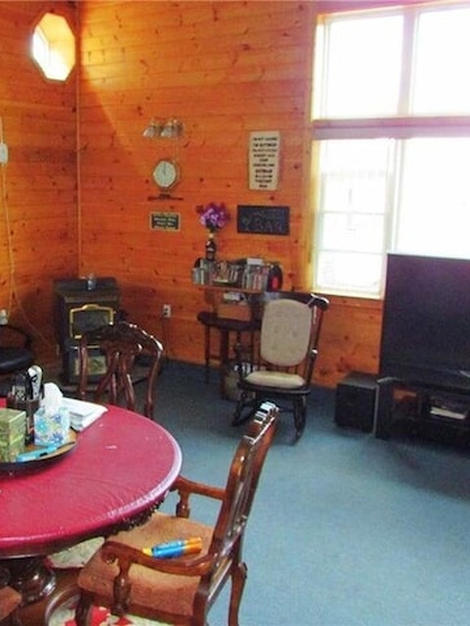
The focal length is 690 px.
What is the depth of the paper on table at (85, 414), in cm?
286.5
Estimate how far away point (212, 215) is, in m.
5.676
